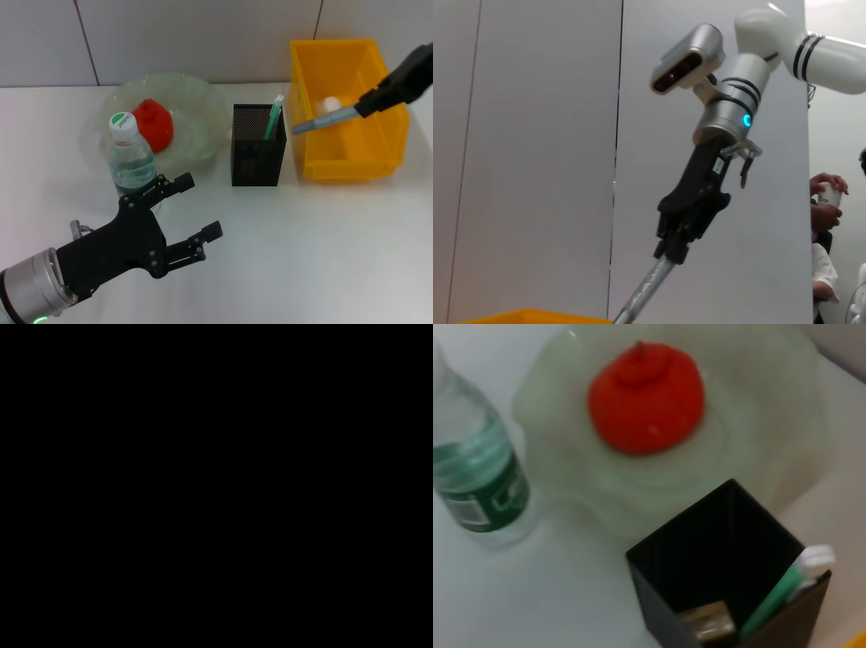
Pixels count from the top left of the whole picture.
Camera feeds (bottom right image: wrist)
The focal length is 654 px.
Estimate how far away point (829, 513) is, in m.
0.45
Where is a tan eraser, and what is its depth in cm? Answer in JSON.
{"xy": [708, 623], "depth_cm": 40.5}
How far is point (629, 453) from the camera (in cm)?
49.9
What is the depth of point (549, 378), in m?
0.50
